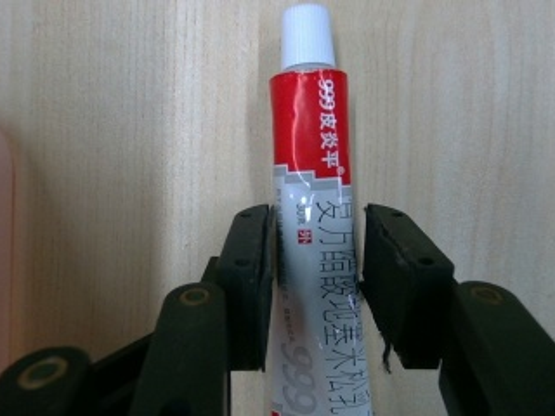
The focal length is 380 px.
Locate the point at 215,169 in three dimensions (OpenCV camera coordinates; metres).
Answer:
(-0.019, -0.012, 0.116)

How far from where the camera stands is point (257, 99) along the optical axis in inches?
4.53

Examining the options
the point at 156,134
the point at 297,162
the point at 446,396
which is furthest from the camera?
the point at 156,134

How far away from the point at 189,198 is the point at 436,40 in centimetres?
9.0

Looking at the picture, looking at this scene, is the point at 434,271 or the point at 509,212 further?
the point at 509,212

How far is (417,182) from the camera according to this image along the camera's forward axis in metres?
0.114

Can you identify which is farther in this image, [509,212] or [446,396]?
[509,212]

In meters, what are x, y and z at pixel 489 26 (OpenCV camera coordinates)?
(0.065, -0.056, 0.113)

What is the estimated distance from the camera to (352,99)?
0.114 m

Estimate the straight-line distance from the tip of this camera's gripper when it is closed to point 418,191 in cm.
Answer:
3.3

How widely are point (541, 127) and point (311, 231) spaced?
3.19 inches

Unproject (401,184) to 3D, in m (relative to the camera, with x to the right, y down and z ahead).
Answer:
(0.038, -0.007, 0.115)

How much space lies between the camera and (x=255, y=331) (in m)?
0.069

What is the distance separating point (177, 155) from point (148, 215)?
2.1cm

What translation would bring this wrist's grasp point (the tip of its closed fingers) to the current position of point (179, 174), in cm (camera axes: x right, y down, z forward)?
(-4.3, -1.8, 0.3)

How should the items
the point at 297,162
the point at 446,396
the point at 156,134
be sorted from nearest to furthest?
the point at 446,396 → the point at 297,162 → the point at 156,134

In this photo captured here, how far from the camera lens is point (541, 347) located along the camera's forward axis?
0.179 ft

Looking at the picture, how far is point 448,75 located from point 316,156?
0.178 ft

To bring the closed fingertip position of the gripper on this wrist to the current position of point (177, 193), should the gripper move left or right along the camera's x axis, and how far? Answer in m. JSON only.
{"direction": "left", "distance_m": 0.044}

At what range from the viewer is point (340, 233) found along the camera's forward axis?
96 mm

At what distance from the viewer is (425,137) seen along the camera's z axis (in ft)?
0.374

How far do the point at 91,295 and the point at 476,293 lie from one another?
0.349 feet

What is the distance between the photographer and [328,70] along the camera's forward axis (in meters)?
0.094

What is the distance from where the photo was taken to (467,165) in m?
0.114

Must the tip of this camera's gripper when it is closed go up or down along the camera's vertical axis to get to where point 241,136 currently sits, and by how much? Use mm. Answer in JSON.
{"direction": "up", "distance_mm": 30}

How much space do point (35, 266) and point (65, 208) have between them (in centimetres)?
2.0
